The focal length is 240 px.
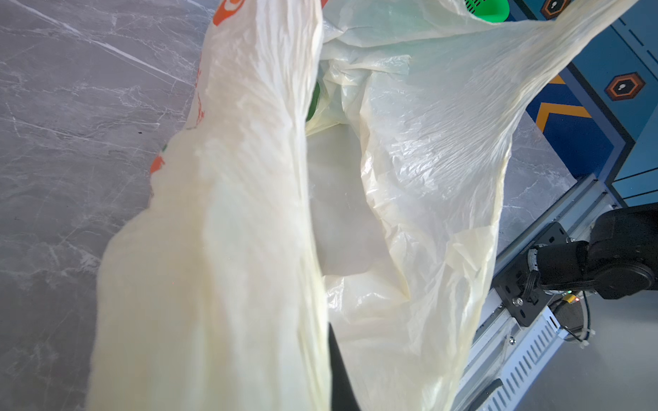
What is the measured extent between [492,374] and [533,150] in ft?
1.360

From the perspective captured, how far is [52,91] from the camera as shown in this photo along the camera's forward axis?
0.248 meters

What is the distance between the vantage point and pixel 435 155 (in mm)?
182

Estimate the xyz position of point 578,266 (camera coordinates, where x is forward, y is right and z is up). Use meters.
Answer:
(0.322, 0.322, -0.073)

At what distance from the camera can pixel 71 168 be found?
23.4 cm

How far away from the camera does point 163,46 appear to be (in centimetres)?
30.5

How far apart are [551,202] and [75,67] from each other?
2.488ft

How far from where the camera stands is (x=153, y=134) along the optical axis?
270 millimetres

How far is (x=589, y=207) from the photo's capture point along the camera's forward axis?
19.49 inches

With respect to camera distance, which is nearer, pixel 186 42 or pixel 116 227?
pixel 116 227

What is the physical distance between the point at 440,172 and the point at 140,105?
33.4 centimetres

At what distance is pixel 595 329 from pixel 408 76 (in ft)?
1.646

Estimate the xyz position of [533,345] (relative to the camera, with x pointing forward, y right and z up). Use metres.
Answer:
(0.351, 0.287, -0.184)

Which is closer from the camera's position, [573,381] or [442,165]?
[442,165]

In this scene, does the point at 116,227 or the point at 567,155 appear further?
the point at 567,155

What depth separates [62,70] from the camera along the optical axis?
0.257 m

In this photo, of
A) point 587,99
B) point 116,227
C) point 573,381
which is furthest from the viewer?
point 587,99

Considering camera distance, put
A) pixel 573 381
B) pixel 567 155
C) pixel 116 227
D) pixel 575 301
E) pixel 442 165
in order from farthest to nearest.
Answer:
pixel 567 155, pixel 575 301, pixel 573 381, pixel 116 227, pixel 442 165

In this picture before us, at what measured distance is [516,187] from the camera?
1.468 ft

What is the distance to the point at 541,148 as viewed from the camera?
0.512 metres

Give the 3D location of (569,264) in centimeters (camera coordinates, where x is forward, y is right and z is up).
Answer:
(33.1, 32.0, -7.3)

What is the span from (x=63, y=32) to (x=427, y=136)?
428 millimetres

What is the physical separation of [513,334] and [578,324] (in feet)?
0.438
